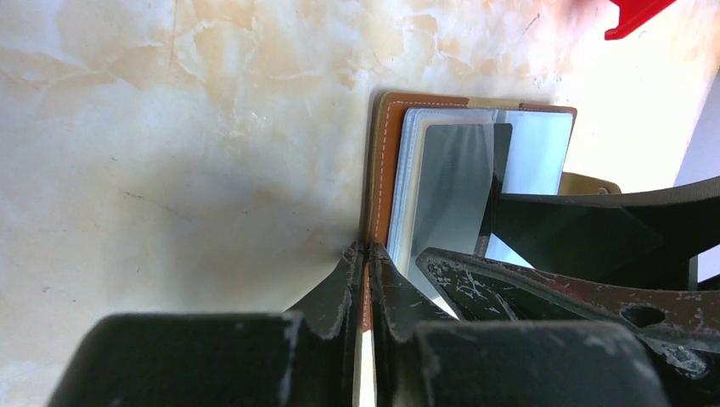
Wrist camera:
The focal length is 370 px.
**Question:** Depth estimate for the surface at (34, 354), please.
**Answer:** 3.5 inches

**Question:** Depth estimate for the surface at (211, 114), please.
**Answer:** 4.0 inches

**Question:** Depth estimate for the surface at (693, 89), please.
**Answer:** 19.7 inches

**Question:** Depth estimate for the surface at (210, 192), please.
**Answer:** 4.2 inches

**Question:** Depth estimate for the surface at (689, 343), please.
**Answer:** 3.5 inches

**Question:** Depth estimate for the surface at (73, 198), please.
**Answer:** 3.4 inches

